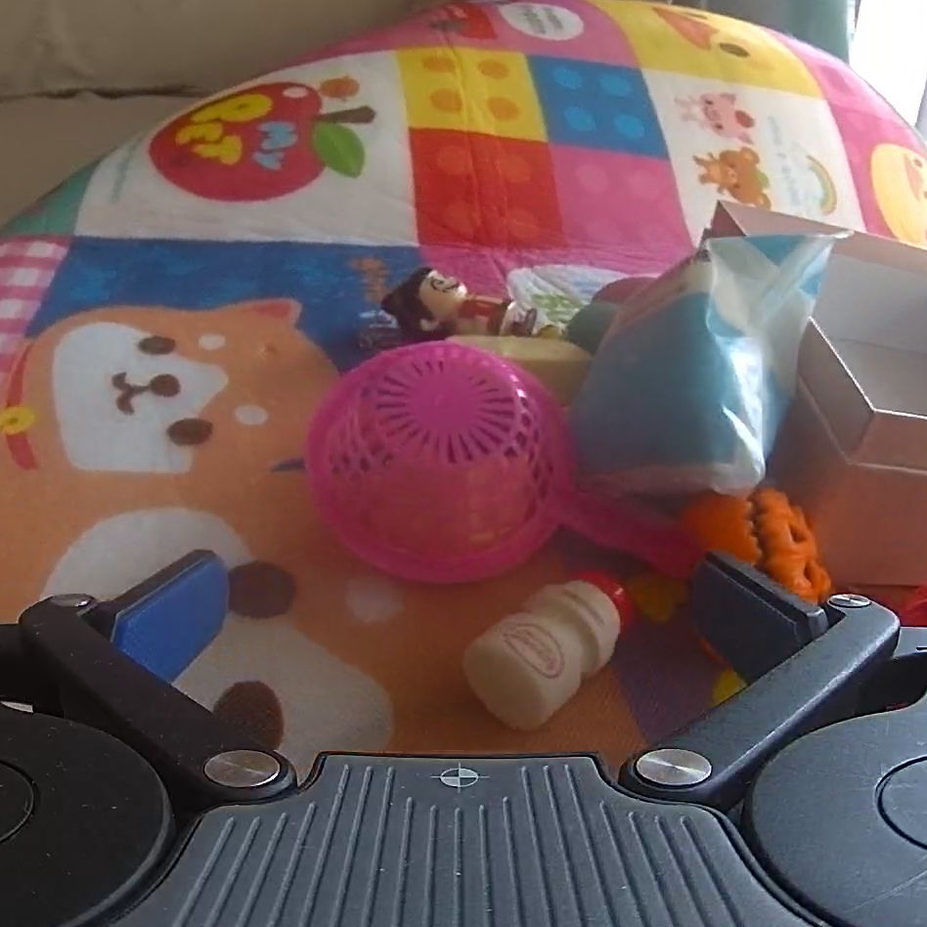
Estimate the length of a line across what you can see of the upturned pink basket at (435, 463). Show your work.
Real span ≈ 6.2 cm
Edge pixels: (489, 351), (505, 573)
Span in the image = √((505 - 489)² + (573 - 351)²) = 223 px
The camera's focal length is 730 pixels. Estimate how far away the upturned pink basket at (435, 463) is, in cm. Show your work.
Distance from the camera = focal length · real span / span in the image = 730 · 6.2 / 223 = 20.3 cm
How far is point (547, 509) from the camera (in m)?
0.202
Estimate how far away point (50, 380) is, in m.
0.259
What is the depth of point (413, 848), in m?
0.051
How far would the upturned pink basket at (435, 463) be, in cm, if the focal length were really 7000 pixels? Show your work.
Distance from the camera = focal length · real span / span in the image = 7000 · 6.2 / 223 = 194.6 cm
